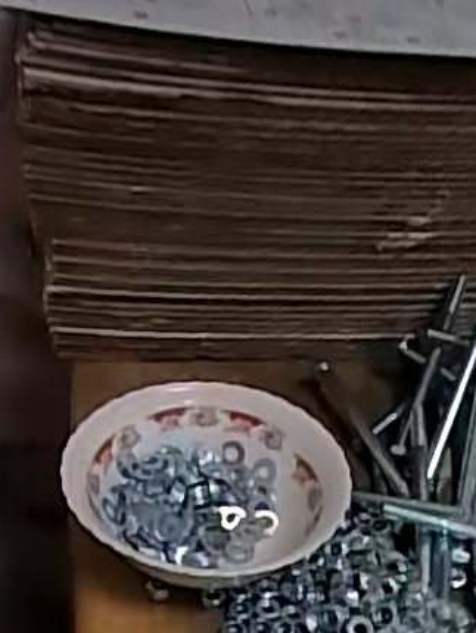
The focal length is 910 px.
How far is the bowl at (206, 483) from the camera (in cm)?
49.2
